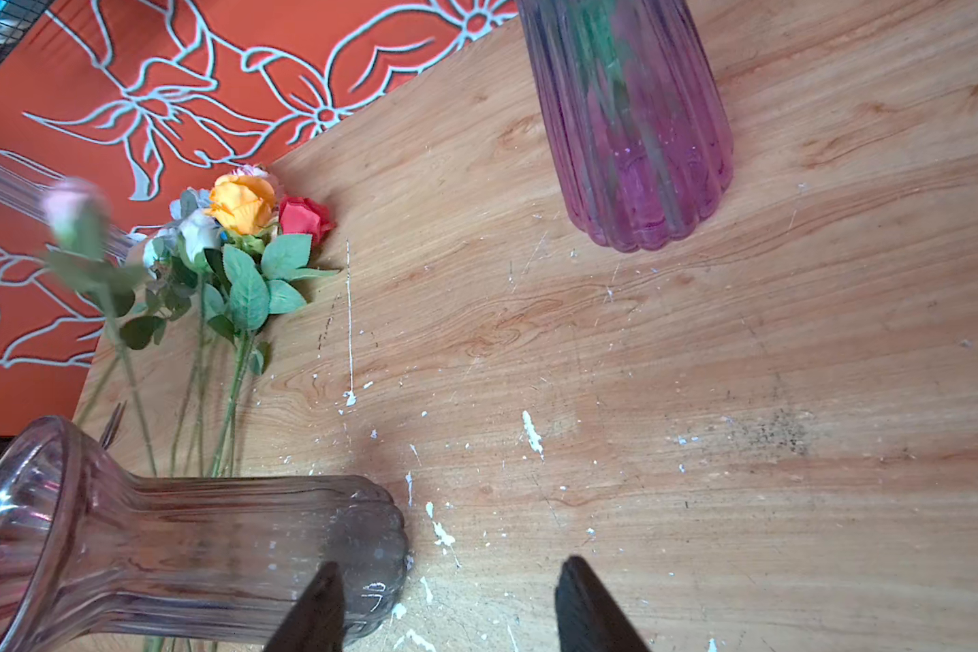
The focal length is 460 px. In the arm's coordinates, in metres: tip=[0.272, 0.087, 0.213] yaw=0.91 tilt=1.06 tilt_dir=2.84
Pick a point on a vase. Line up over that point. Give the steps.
Vase: pixel (85, 547)
Where the gripper would land: (649, 579)
Gap right in the picture ≈ -0.155 m
Gap up in the picture ≈ 0.012 m
Picture right, in the arm's axes = (cos(yaw), sin(yaw)) = (cos(0.91), sin(0.91)) = (0.614, 0.790)
Picture up, in the arm's axes = (-sin(yaw), cos(yaw)) = (-0.790, 0.614)
Move = gap right × picture right + gap up × picture up = -0.155 × (0.614, 0.790) + 0.012 × (-0.790, 0.614) = (-0.105, -0.115) m
Target = tip + move = (0.272, 0.087) + (-0.105, -0.115) = (0.167, -0.028) m
Distance to move = √((-0.105)² + (-0.115)²) = 0.156 m
Lined up to begin with (within 0.02 m)? 0.156 ≥ 0.02, so no
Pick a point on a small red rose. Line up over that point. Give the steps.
Small red rose: pixel (303, 218)
Where the gripper would land: (649, 579)
Gap right in the picture ≈ -0.270 m
Gap up in the picture ≈ 0.315 m
Picture right, in the arm's axes = (cos(yaw), sin(yaw)) = (cos(0.91), sin(0.91)) = (0.614, 0.790)
Picture up, in the arm's axes = (-sin(yaw), cos(yaw)) = (-0.790, 0.614)
Move = gap right × picture right + gap up × picture up = -0.270 × (0.614, 0.790) + 0.315 × (-0.790, 0.614) = (-0.415, -0.020) m
Target = tip + move = (0.272, 0.087) + (-0.415, -0.020) = (-0.143, 0.067) m
Distance to move = √((-0.415)² + (-0.020)²) = 0.415 m
Lined up to begin with (within 0.02 m)? 0.415 ≥ 0.02, so no
